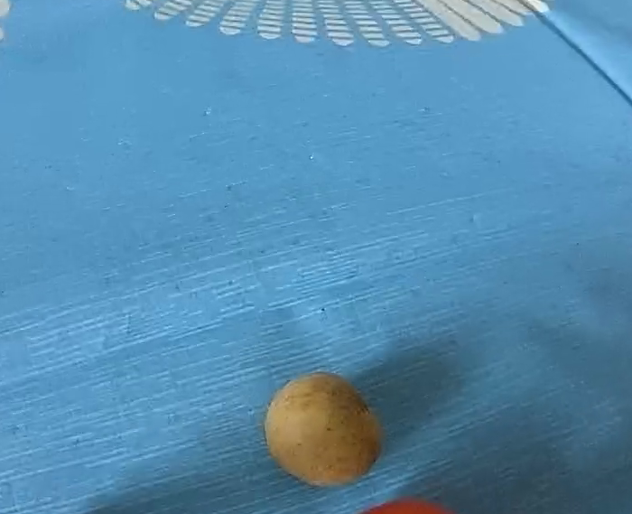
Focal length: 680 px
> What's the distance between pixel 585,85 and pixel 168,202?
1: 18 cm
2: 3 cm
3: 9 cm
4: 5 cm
1: 18 cm
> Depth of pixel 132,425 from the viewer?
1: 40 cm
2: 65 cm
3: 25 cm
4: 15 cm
4: 15 cm
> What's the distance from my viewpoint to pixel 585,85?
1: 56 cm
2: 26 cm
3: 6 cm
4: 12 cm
2: 26 cm
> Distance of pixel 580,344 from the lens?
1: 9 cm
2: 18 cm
2: 18 cm
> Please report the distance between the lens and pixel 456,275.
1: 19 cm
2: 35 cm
1: 19 cm
